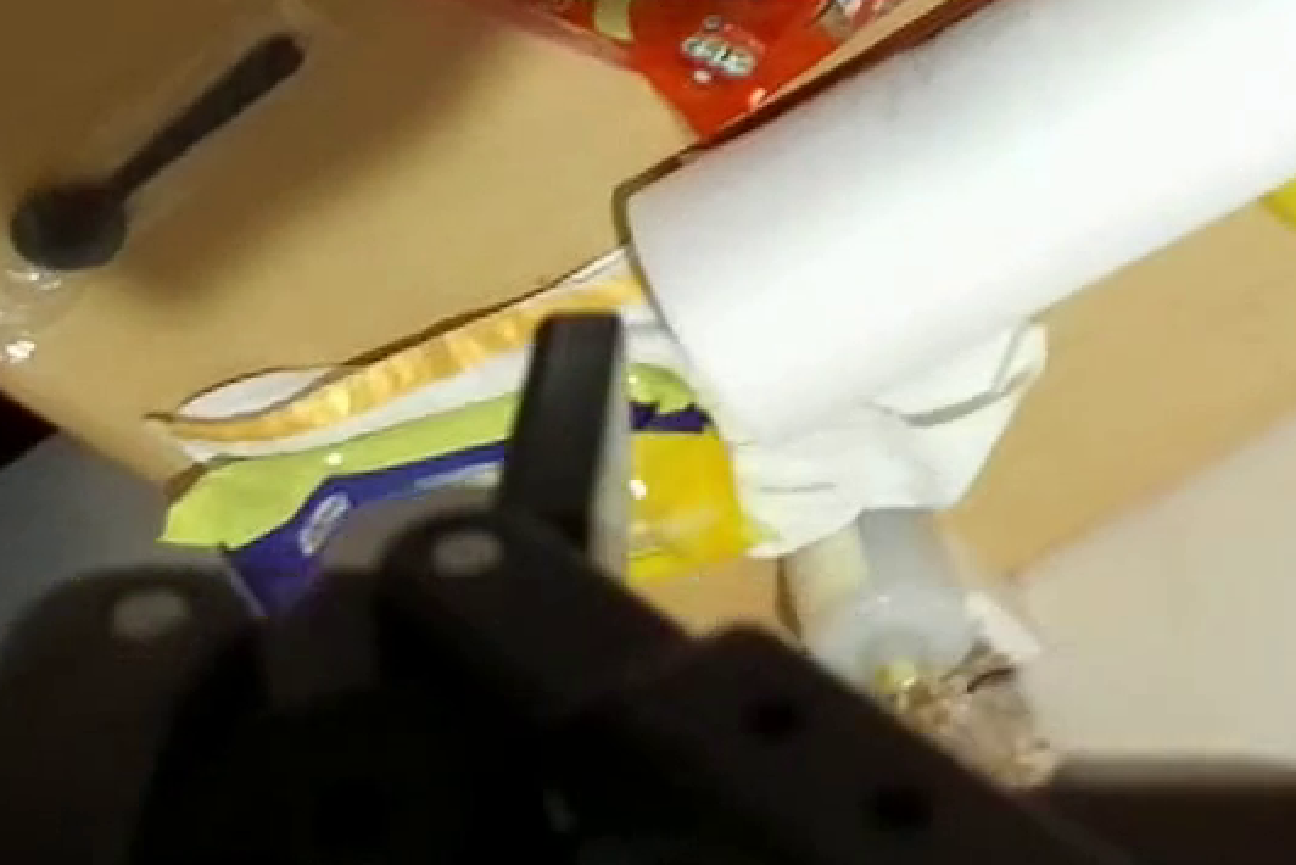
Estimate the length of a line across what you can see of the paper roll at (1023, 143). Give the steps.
True size ≈ 10.7 cm
Endpoints: (961, 26), (1095, 280)
Size in the image = √((1095 - 961)² + (280 - 26)²) = 287 px
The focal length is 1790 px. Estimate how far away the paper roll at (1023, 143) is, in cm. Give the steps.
Distance = focal length · true size / size in the image = 1790 · 10.7 / 287 = 66.7 cm
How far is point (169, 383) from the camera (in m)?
0.723
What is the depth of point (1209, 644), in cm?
85.0
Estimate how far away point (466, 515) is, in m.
0.118
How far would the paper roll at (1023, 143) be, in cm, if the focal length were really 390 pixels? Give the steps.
Distance = focal length · true size / size in the image = 390 · 10.7 / 287 = 14.5 cm
